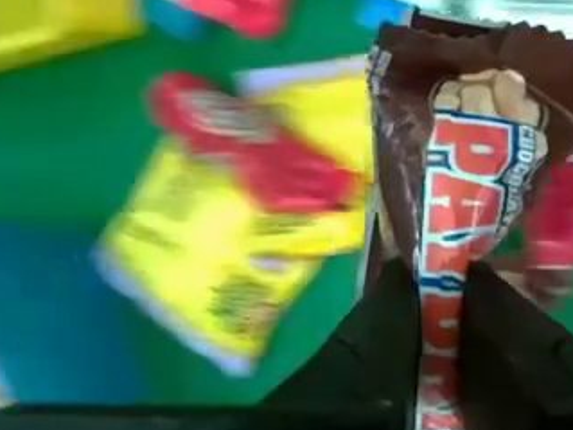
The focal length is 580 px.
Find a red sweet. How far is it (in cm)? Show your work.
Location: (227, 128)
Edges: (233, 169), (272, 116)
Size in the image = sqrt((272 - 233)**2 + (169 - 116)**2) = 66 px
Actual size ~ 2.4 cm
Depth = focal length * actual size / size in the image = 580 * 2.4 / 66 = 21.1 cm
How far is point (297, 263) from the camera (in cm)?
21.6
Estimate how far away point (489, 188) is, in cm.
9.6
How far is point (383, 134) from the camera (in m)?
0.101
